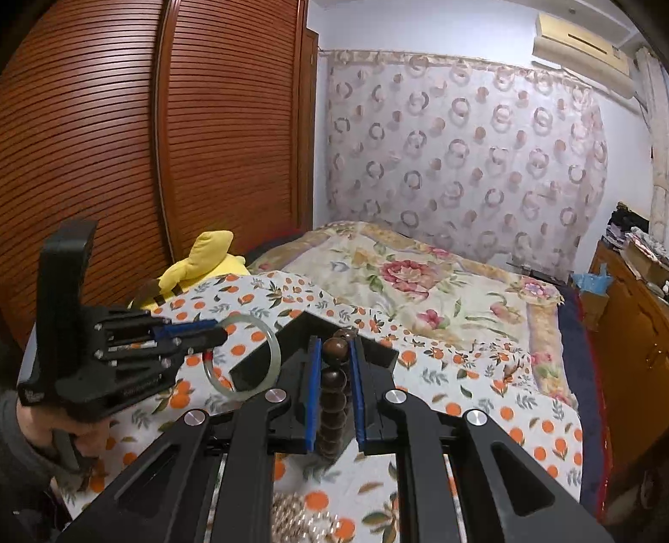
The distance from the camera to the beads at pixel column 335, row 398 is 12.1 centimetres.
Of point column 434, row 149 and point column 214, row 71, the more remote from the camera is point column 434, row 149.
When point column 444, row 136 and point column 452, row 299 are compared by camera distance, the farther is point column 444, row 136.
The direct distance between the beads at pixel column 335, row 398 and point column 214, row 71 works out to 107.1 centimetres.
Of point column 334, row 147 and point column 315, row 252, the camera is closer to point column 315, row 252.
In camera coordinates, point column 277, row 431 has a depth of 6.6 centimetres.
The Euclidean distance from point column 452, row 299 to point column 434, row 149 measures 131.5 centimetres.
